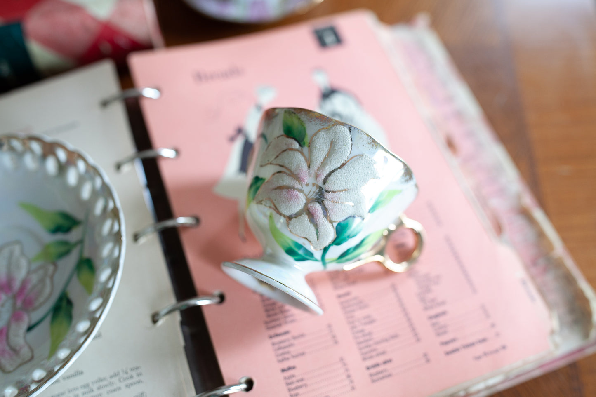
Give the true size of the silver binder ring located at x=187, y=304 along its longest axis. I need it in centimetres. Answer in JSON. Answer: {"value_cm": 3.4}
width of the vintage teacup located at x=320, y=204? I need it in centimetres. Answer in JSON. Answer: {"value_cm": 7.7}
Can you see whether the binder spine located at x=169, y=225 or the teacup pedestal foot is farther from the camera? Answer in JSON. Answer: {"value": "binder spine"}
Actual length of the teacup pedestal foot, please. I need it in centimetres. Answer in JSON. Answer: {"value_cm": 4.6}
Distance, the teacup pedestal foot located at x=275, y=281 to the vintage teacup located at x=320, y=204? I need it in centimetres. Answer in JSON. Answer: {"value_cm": 3.5}
